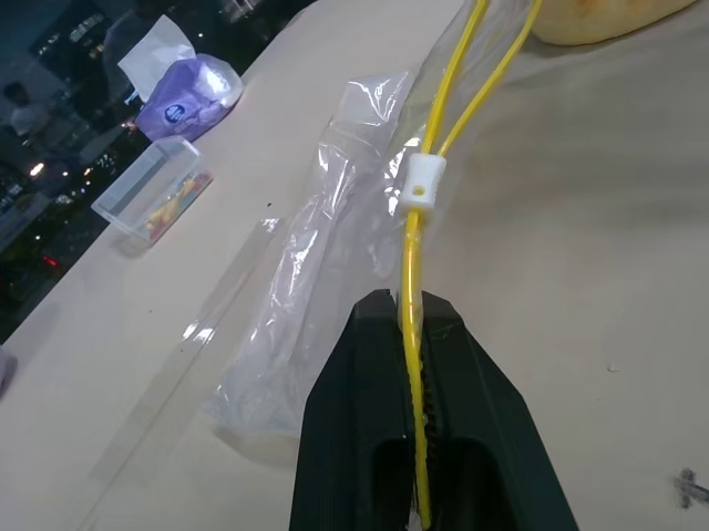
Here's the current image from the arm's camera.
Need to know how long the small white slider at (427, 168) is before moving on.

1.1 cm

